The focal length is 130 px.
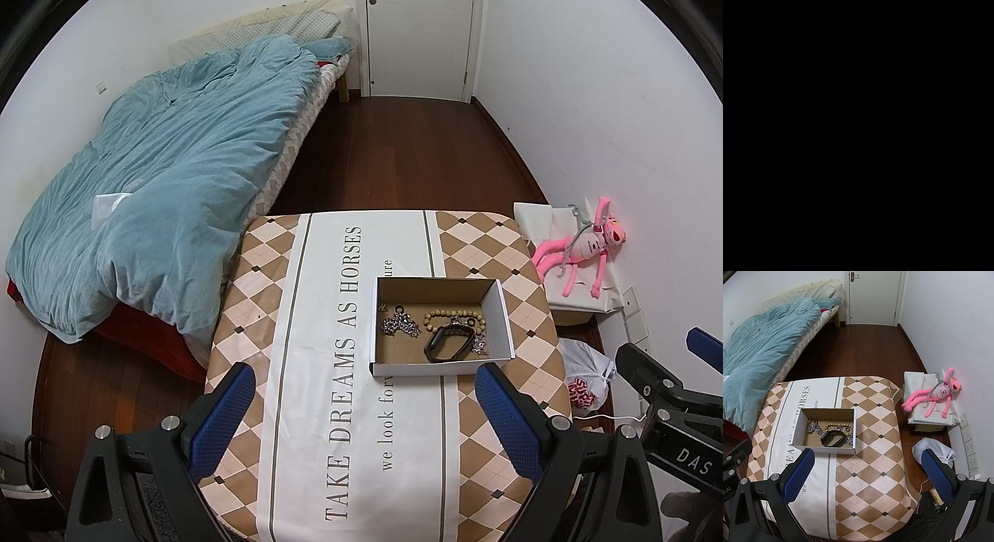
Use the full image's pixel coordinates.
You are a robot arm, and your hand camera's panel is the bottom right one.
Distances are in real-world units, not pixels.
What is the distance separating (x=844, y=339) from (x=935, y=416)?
1.55m

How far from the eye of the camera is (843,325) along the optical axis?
1989 millimetres

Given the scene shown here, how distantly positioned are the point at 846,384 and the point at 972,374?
0.70 m

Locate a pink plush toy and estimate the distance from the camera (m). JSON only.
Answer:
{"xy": [935, 394], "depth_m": 0.738}

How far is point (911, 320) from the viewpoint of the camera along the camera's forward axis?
133.1cm

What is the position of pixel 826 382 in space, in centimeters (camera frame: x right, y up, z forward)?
(-13.4, 10.1, 53.4)

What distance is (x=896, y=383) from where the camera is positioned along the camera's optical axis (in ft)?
3.80

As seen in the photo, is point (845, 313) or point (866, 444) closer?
point (866, 444)

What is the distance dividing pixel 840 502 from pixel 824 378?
0.48 meters

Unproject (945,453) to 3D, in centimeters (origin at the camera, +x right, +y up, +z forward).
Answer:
(50.0, -27.2, 58.2)

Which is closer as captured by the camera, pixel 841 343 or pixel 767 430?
pixel 767 430

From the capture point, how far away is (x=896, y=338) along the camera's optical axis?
66.41 inches

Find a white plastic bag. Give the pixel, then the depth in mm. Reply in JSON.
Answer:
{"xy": [929, 444], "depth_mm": 687}

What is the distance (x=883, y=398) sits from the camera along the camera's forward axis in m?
0.48

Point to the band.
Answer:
(833, 438)

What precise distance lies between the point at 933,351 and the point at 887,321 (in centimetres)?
143.4

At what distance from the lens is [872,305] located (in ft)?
5.49

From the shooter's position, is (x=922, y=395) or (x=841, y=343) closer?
(x=922, y=395)

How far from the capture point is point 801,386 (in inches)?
20.73

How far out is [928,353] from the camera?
104.7 centimetres
